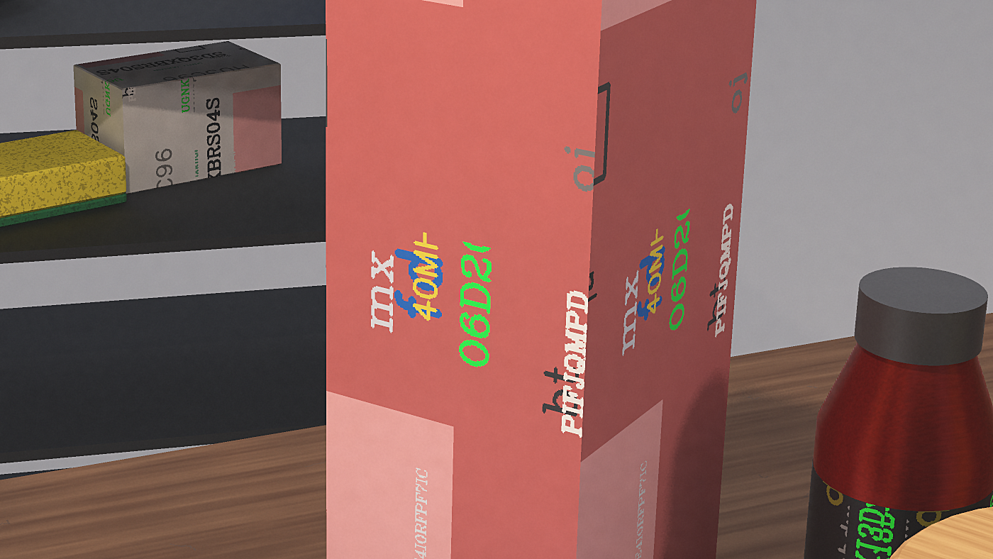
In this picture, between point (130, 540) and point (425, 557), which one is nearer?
point (425, 557)

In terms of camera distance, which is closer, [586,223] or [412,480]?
[586,223]

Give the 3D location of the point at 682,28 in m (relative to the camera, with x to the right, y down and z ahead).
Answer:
(0.041, -0.056, 0.475)

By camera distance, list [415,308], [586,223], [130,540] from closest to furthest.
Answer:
1. [586,223]
2. [415,308]
3. [130,540]

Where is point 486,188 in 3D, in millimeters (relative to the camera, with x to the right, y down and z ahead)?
(-2, -20, 467)

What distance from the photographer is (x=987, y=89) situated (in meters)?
3.782

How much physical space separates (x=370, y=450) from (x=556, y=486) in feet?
0.166

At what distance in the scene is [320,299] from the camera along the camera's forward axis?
1638mm

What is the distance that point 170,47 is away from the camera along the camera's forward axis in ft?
12.758

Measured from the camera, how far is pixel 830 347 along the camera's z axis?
0.770 m

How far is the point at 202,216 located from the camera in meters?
1.400

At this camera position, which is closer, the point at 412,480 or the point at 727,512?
the point at 412,480

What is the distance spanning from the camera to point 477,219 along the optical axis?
0.471m

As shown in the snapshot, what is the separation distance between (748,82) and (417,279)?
3.81 inches

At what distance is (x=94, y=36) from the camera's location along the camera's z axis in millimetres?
1295

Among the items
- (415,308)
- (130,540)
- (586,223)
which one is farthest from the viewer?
(130,540)

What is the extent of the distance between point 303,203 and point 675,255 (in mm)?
948

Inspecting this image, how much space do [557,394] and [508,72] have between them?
2.87 inches

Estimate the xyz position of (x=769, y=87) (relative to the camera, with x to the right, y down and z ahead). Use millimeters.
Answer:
(481, -337, 3752)

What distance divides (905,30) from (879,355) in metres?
3.756

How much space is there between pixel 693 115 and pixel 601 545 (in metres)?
0.102

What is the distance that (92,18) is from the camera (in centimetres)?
132.8

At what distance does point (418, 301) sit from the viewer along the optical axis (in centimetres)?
48.6
